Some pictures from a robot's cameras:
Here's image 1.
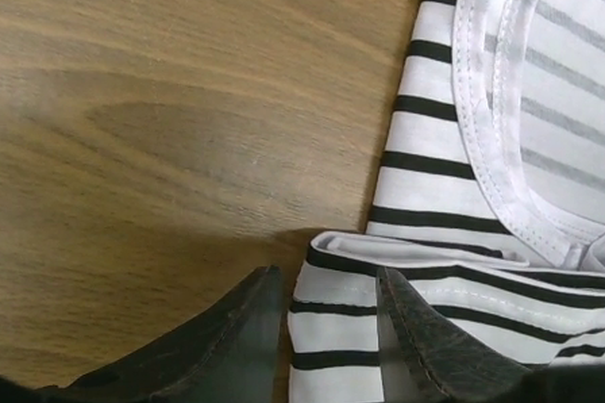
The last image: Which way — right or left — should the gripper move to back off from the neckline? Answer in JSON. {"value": "left"}
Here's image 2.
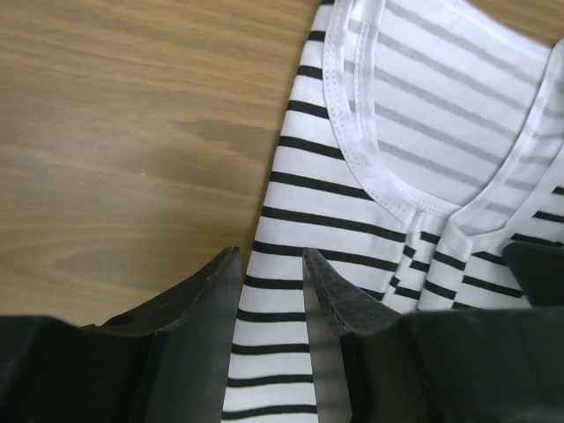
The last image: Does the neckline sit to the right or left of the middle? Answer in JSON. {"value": "right"}
